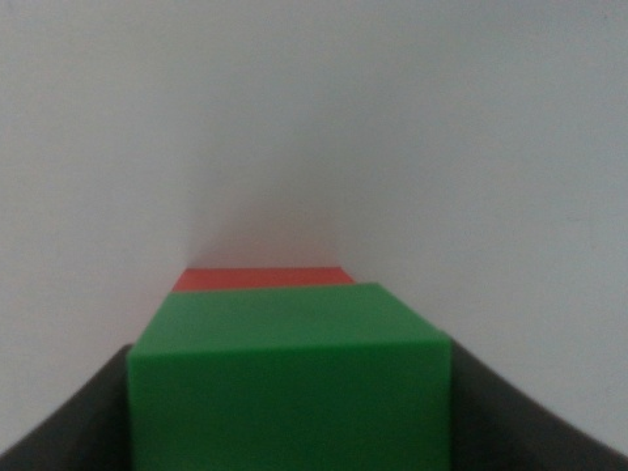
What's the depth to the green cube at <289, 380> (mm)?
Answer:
100 mm
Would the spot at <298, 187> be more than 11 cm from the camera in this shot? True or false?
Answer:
True
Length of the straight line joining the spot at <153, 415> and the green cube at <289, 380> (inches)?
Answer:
0.9 in
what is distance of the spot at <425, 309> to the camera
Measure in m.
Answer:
0.194 m
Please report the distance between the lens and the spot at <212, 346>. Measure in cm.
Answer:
10.1 cm
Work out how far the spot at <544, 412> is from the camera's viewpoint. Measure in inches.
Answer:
3.5 in
